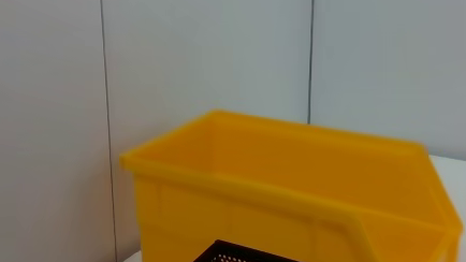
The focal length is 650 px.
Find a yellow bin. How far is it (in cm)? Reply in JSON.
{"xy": [302, 215], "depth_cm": 41.5}
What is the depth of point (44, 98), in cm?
48.5
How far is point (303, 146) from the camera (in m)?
0.543
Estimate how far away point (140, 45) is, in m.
0.569
